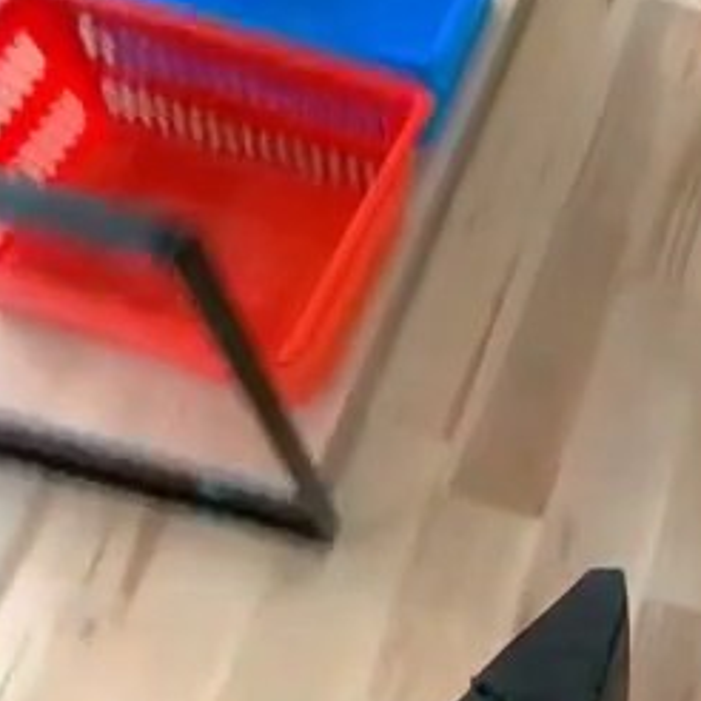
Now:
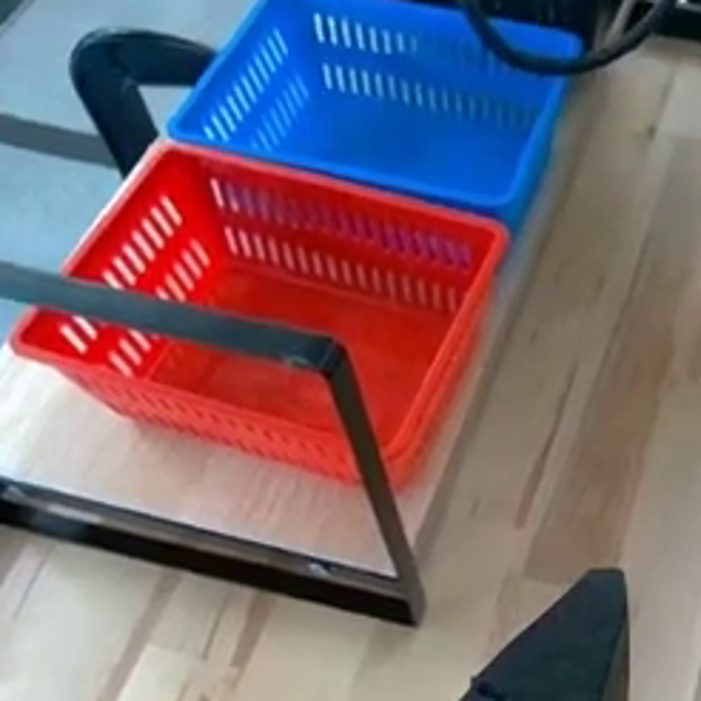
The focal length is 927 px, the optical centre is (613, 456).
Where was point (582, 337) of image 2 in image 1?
[525, 225]
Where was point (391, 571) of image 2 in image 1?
[296, 492]
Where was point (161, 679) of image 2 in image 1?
[38, 605]
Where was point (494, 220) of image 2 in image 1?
[419, 85]
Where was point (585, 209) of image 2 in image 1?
[533, 77]
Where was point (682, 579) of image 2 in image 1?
[626, 502]
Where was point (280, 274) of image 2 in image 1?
[171, 141]
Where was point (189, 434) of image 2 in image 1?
[60, 327]
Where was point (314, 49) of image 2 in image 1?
out of view
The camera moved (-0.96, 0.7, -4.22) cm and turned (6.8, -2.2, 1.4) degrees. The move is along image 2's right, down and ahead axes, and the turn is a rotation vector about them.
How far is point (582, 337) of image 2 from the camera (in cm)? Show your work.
Match in image 1: (525, 225)
Lens distortion: small
With the camera's turn undone = (525, 225) rotated by (-6.8, 2.2, -1.4) degrees = (558, 341)
Shift in x = 558 - 582 = -24 px
Pixels from centre = 558 - 613 = -55 px
Depth = (focal length * move right - pixels from centre * move ahead) / shift = (927 * (-0.96) - (-55) * (-4.22)) / (-24) = (-889.92 - 232.1) / (-24) = -1122.02 / (-24) = 46.8 cm
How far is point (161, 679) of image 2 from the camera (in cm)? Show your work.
Match in image 1: (38, 605)
Lens distortion: too large to triangulate
Depth: about 37.4 cm
